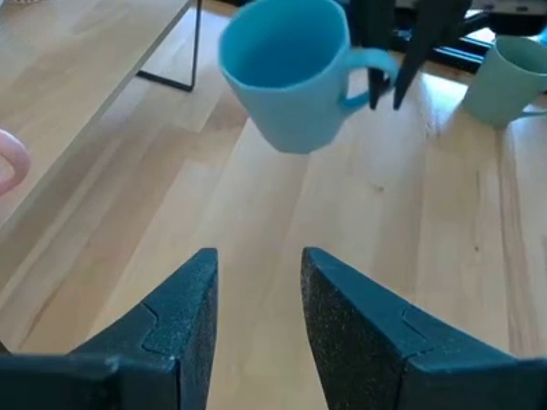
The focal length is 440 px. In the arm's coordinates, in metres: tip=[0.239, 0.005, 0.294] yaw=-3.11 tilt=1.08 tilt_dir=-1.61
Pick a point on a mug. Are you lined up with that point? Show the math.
Mug: pixel (292, 67)
Spot straight below the gripper: below the image
Offset right in the image ≈ 0.058 m
Offset up in the image ≈ 0.226 m
Image right, in the arm's axes = (cos(yaw), sin(yaw)) = (cos(-3.11), sin(-3.11)) = (-1.000, -0.032)
Image up, in the arm's axes = (-sin(yaw), cos(yaw)) = (0.032, -1.000)
Move = offset right × image right + offset up × image up = 0.058 × (-1.000, -0.032) + 0.226 × (0.032, -1.000) = (-0.051, -0.228) m
Goal = tip + move = (0.239, 0.005) + (-0.051, -0.228) = (0.188, -0.223) m
Distance to move = √((-0.051)² + (-0.228)²) = 0.234 m
Lined up (within 0.02 m)? 0.234 ≥ 0.02, so no
